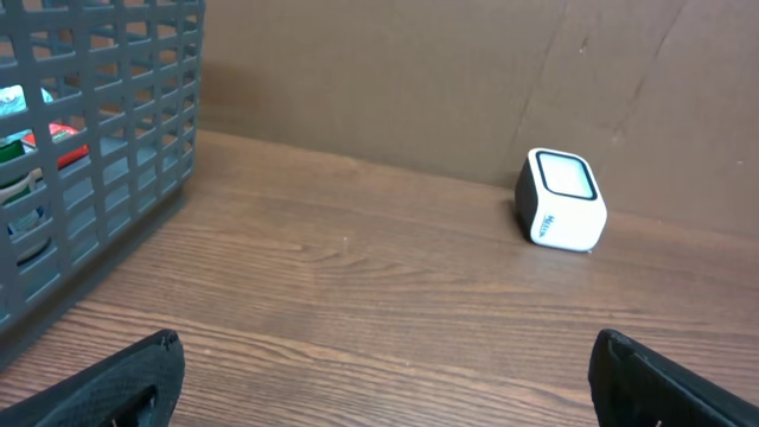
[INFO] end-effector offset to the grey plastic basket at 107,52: left by 7 inches / up by 2 inches / forward by 7 inches
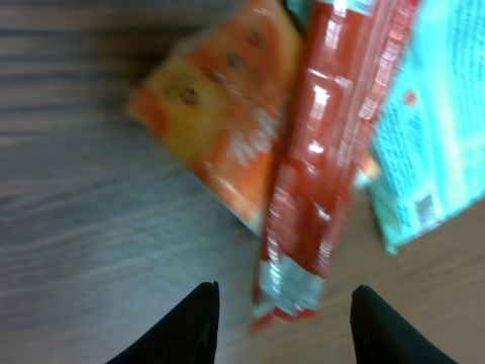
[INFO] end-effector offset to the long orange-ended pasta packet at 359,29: right by 1 inch / up by 3 inches / forward by 1 inch
